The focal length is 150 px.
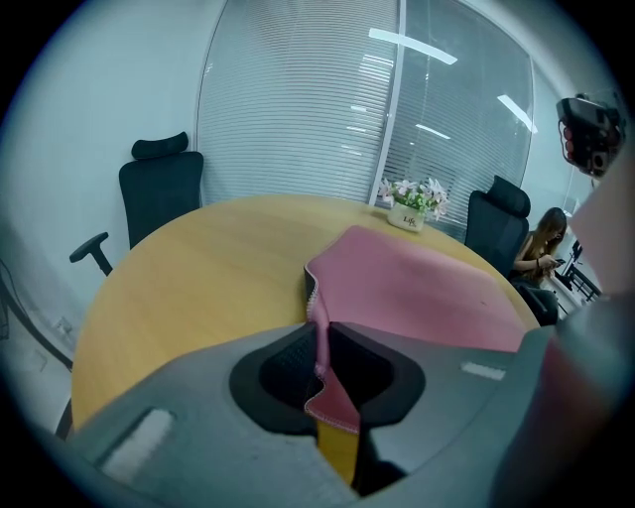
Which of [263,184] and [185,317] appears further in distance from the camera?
[263,184]

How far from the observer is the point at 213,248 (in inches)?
9.14

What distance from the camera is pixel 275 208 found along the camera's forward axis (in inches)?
18.08

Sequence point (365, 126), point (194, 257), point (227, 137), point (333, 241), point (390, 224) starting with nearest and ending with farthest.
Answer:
1. point (194, 257)
2. point (333, 241)
3. point (390, 224)
4. point (365, 126)
5. point (227, 137)

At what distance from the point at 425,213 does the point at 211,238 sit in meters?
0.551

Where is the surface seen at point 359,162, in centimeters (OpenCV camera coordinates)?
(20.2, -44.4, 67.0)

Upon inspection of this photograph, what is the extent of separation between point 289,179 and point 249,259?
659mm

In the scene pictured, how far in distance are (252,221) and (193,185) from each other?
2.286 feet

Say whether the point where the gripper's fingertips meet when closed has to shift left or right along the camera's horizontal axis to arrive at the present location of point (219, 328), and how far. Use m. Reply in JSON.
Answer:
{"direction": "left", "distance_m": 0.107}

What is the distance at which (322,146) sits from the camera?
648 millimetres

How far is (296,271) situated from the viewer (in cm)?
21.7

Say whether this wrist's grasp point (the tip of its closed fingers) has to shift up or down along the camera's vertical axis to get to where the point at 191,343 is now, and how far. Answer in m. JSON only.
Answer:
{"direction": "down", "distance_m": 0.034}

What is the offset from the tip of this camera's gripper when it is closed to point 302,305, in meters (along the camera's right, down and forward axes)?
(-0.027, 0.009, 0.057)

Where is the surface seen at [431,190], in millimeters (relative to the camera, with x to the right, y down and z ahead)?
(341, -184, 376)

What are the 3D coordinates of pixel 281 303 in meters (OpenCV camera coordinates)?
(-0.044, 0.060, 0.166)

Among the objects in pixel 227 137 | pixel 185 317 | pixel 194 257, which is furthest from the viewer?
pixel 227 137

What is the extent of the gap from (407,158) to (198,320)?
3.062 ft

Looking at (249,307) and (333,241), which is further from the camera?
(333,241)

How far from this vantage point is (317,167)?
0.704 metres

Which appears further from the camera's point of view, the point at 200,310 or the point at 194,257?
the point at 194,257

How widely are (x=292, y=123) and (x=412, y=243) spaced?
2.483 ft

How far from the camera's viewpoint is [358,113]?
0.547m

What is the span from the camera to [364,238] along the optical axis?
1.056 feet

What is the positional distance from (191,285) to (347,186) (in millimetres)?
763

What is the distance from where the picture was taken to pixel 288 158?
27.24 inches

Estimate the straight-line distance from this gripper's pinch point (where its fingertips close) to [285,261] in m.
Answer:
0.143

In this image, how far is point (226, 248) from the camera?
9.40 inches
